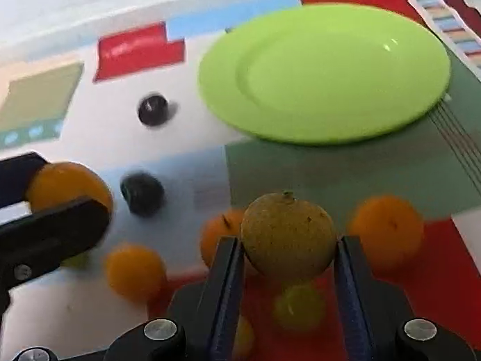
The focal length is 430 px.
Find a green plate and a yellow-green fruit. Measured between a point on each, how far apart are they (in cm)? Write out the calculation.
Green plate: at (318, 74), depth ≈ 37.7 cm
Yellow-green fruit: at (288, 237), depth ≈ 11.1 cm
Offset across the image ≈ 8.4 cm
Depth offset = 37.7 − 11.1 = 26.6 cm
Straight-line distance = √(offset across the image² + depth offset²) = √(8.4² + 26.6²) = 27.9 cm
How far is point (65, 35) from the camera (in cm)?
46.1
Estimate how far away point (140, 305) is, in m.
0.224
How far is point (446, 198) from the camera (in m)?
0.262
